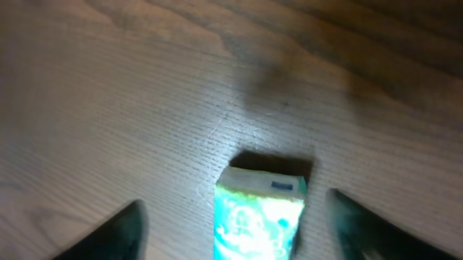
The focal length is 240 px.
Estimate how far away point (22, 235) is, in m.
0.27
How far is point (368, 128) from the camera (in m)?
0.13
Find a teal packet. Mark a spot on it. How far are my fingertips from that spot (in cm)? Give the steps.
Where the fingertips would meet: pixel (228, 215), depth ≈ 9.5 cm
Teal packet: pixel (259, 196), depth ≈ 12.6 cm
Ahead = object depth − fingertip depth = 12.6 − 9.5 = 3.1 cm
Right of the fingertips ≈ 1.6 cm
Down from the fingertips ≈ 0.1 cm
Distance = √(ahead² + right² + down²) = √(3.1² + 1.6² + 0.1²) = 3.5 cm
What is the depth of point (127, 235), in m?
0.08
